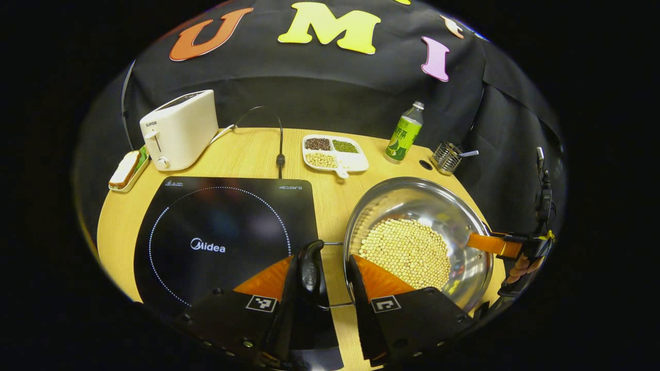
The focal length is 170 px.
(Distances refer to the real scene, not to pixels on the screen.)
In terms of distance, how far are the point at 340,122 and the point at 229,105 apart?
410 millimetres

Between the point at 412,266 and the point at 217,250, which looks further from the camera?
the point at 412,266

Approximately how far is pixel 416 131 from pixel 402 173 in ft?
0.413

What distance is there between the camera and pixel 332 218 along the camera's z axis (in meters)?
0.249

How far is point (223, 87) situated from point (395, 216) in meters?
0.636

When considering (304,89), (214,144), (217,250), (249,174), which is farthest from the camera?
(304,89)

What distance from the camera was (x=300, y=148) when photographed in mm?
391

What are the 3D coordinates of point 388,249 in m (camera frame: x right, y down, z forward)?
(0.081, 0.093, 0.199)

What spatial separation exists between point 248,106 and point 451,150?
0.669 m

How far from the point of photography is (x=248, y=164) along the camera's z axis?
31.3 cm

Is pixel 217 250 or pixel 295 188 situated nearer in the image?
pixel 217 250

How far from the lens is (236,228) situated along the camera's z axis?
0.538 feet

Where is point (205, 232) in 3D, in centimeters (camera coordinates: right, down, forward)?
(-14.1, 5.7, 14.6)

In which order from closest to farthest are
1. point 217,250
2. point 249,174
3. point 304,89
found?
point 217,250 < point 249,174 < point 304,89

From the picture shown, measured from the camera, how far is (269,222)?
0.596 feet

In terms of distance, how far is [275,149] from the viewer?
37.1cm

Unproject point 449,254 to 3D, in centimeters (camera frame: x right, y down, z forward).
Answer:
(20.5, 12.7, 20.0)

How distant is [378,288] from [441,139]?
31.64 inches

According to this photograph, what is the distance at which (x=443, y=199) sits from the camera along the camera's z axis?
22.8cm

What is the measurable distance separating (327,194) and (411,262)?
18.7cm

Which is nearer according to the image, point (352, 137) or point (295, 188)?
point (295, 188)

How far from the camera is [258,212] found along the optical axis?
0.618 ft

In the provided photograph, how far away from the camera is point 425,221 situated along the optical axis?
23.8cm
